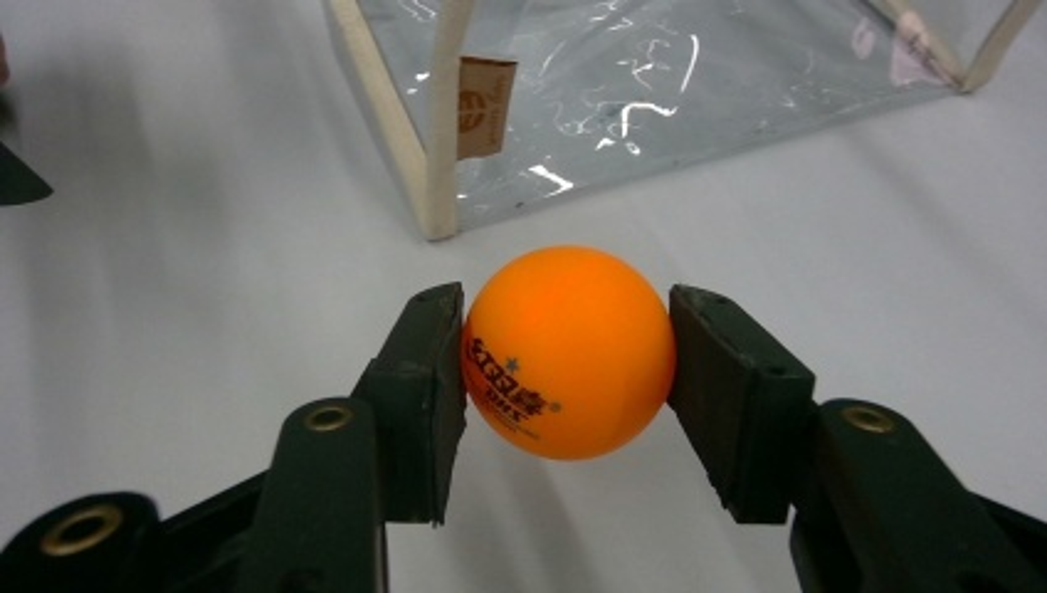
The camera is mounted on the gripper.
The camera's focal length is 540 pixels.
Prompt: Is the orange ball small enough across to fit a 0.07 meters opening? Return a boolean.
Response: true

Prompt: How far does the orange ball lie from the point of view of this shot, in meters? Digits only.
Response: 0.073

